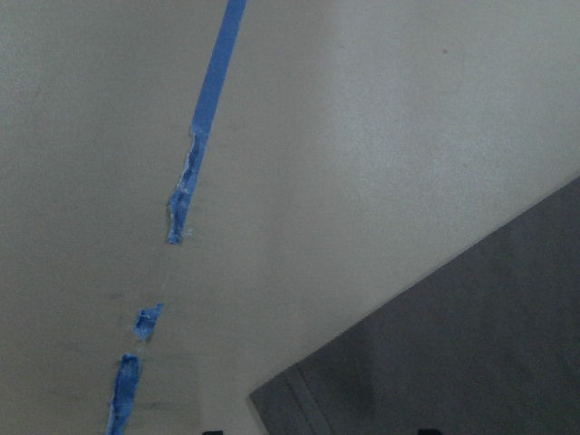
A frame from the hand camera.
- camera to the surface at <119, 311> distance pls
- around 18.1 centimetres
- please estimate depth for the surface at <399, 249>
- around 20.3 centimetres
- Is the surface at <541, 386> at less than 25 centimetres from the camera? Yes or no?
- yes
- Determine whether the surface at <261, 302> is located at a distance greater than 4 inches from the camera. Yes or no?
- yes
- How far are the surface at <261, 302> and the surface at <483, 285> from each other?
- around 10.6 centimetres
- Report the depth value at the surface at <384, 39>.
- around 24.0 centimetres
